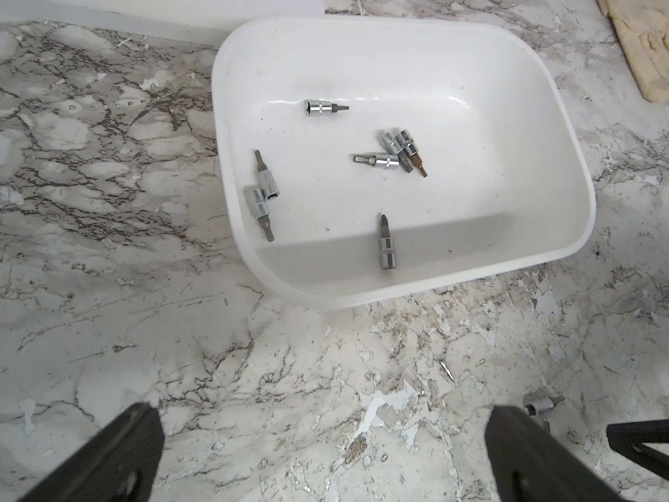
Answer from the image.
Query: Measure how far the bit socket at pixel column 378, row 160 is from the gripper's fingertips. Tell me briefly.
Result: roughly 7.9 inches
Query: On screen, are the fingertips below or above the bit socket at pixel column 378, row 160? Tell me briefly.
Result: In the frame, the fingertips are below the bit socket at pixel column 378, row 160.
